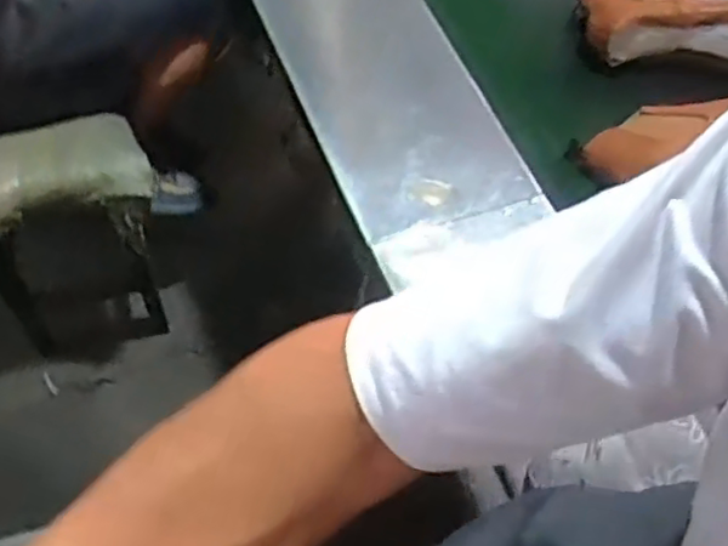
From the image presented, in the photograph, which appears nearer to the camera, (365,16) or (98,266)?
(365,16)

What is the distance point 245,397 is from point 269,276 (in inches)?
49.34

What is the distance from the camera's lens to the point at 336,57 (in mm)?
1035

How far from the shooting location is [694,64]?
1116 mm

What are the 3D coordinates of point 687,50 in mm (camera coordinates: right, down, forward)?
(435, -299, 1105)

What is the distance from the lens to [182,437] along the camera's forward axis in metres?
0.33

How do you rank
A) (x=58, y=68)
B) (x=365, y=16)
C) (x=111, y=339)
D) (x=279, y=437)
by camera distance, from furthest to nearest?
(x=111, y=339), (x=58, y=68), (x=365, y=16), (x=279, y=437)

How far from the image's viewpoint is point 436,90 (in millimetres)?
1036

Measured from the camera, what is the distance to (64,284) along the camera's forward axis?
1.44m

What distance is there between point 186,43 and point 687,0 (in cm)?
69.6

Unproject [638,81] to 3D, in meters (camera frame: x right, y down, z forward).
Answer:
(0.376, -0.261, 1.120)

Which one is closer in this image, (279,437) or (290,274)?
(279,437)

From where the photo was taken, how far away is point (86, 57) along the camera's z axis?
3.943ft

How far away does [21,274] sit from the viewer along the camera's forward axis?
1.41m

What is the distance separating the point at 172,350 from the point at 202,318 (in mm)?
91

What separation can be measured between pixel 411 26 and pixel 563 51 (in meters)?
0.22

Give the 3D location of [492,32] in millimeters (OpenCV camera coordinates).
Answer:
(175, -330, 1123)

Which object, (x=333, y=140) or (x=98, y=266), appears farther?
(x=98, y=266)

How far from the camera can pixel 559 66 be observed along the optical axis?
3.667 ft

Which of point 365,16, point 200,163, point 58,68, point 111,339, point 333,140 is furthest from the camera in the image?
point 111,339

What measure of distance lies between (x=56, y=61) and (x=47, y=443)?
61.2 centimetres

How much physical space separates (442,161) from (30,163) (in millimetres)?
603

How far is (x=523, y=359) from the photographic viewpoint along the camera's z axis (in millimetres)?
291
